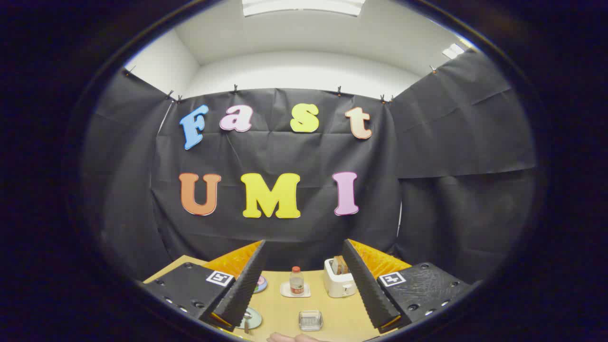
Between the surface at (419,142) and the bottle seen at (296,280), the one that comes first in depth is the bottle seen at (296,280).
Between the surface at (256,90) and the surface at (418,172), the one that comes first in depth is the surface at (418,172).
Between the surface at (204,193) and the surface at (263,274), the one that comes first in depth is the surface at (263,274).
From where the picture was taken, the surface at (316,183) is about thirty-six inches away.
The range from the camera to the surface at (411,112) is thirty inches.
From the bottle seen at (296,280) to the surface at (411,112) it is forty-eight inches.
